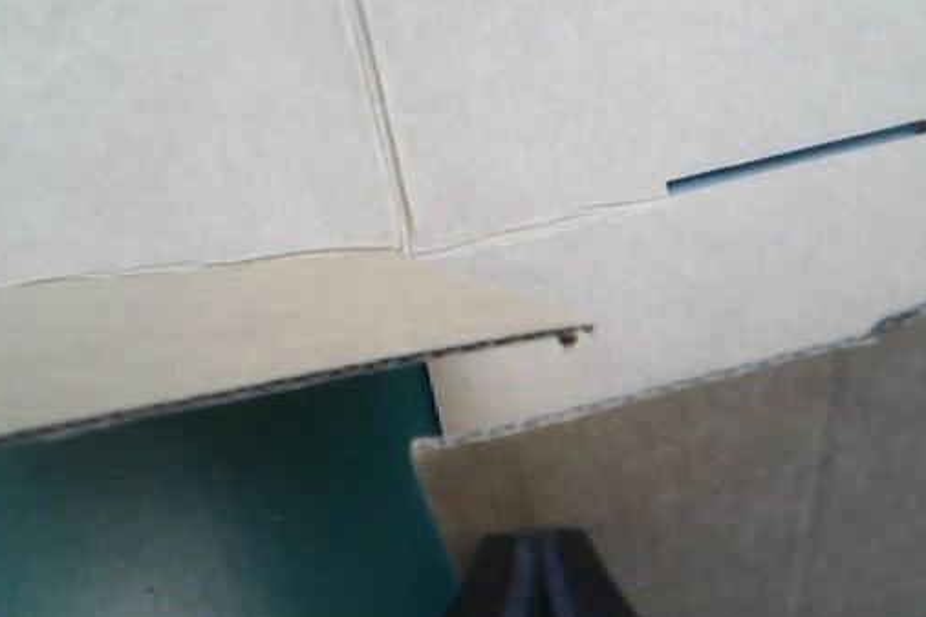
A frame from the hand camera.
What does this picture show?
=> It shows a close view of creased and cut cardboard over a dark green surface, with a dark gripper tip at the bottom.
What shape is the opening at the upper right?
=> A long, narrow slit
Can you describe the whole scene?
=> Pale cardboard with creases and cut edges fills most of the view, with a browner piece at the lower right. A smooth dark green surface shows at the lower left. The blurry dark tip of a gripper pokes in at the bottom edge.
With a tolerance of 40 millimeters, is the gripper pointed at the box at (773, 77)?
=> no
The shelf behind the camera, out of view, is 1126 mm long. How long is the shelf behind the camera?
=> The shelf is 1126 mm long.
